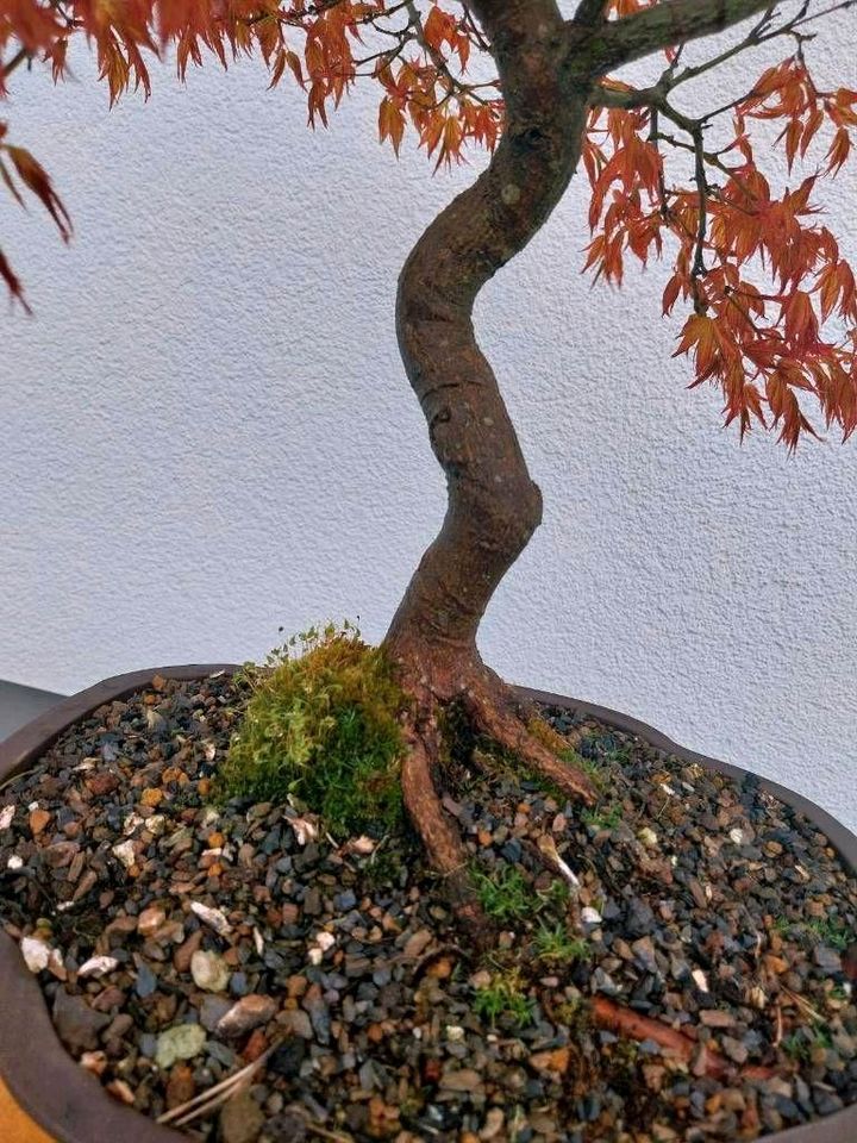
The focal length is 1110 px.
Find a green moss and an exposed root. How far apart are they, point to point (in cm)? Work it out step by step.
Green moss: at (321, 734), depth ~ 45.8 cm
Exposed root: at (486, 720), depth ~ 48.3 cm
Gap in the image plane ~ 6.9 cm
Depth gap = 48.3 - 45.8 = 2.5 cm
Straight-line distance = sqrt(gap in the image plane**2 + depth gap**2) = sqrt(6.9**2 + 2.5**2) = 7.3 cm
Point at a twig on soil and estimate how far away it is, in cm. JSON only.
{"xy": [668, 1040], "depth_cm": 38.8}
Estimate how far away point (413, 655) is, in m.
0.487
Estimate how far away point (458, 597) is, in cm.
47.6
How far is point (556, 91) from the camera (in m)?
0.397
